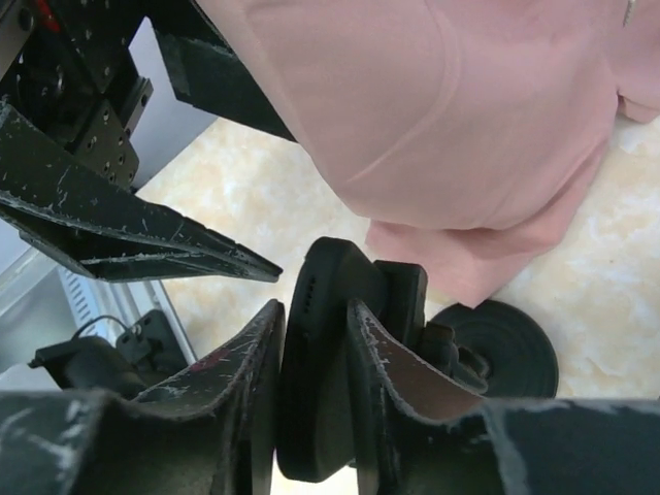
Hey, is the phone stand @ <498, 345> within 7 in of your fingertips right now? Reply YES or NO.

NO.

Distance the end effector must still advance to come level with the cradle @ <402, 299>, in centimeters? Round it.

2 cm.

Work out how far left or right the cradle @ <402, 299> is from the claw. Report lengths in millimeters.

35 mm right.

